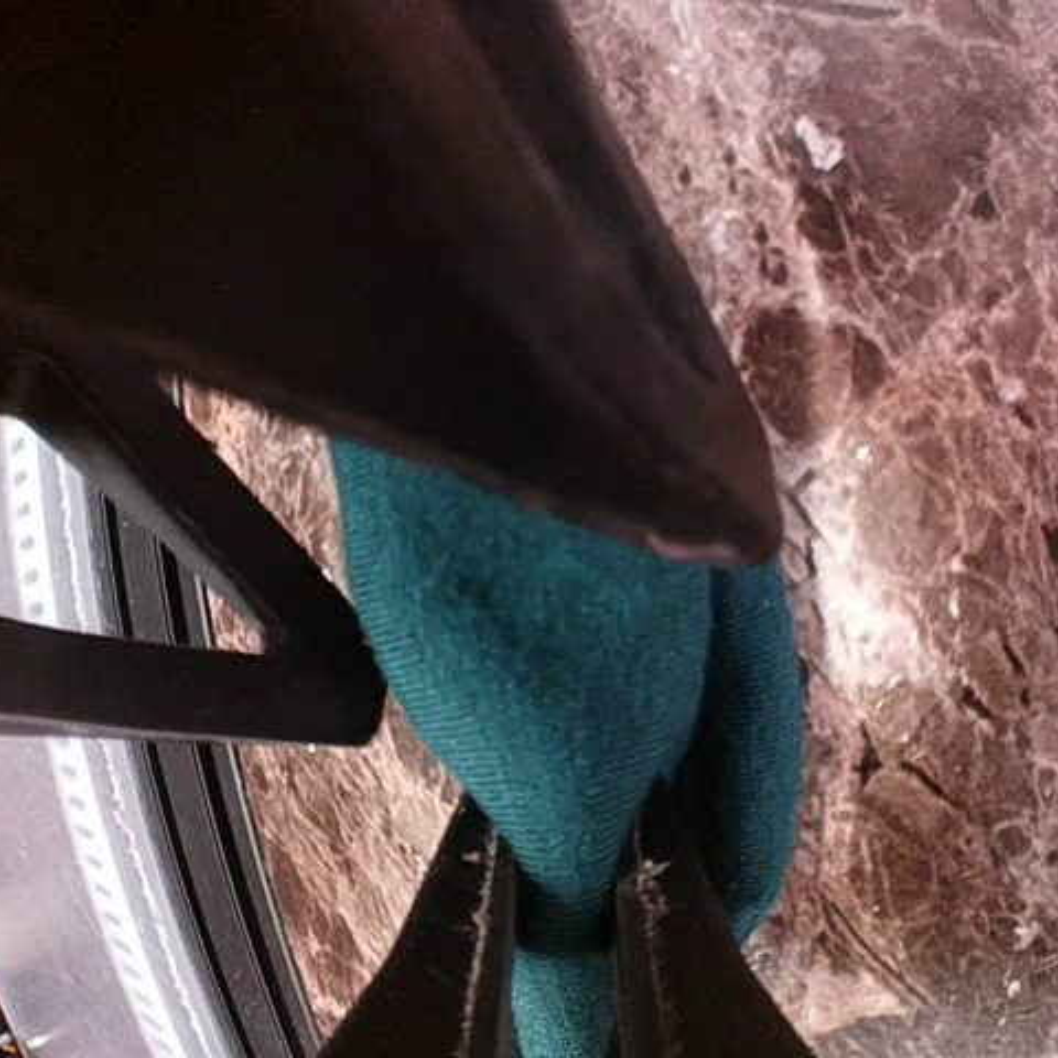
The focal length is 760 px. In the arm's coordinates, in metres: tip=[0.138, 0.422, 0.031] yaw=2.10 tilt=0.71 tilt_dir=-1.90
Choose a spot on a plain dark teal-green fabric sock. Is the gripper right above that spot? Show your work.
Plain dark teal-green fabric sock: pixel (569, 666)
Where the gripper would land: (648, 740)
Error right in the image ≈ 0.007 m (measured parallel to the ground, though from here the point appears left of the landing spot)
Error up in the image ≈ 0.019 m
Image right, in the arm's axes = (cos(yaw), sin(yaw)) = (cos(2.10), sin(2.10)) = (-0.505, 0.863)
Image up, in the arm's axes = (-sin(yaw), cos(yaw)) = (-0.863, -0.505)
Move = error right · image right + error up · image up = 0.007 · (-0.505, 0.863) + 0.019 · (-0.863, -0.505) = (-0.020, -0.004) m
Target = tip + move = (0.138, 0.422) + (-0.020, -0.004) = (0.118, 0.418) m
Length of the move = √((-0.020)² + (-0.004)²) = 0.02040 m
Lined up (within 0.02 m)? 0.02040 ≥ 0.02, so no
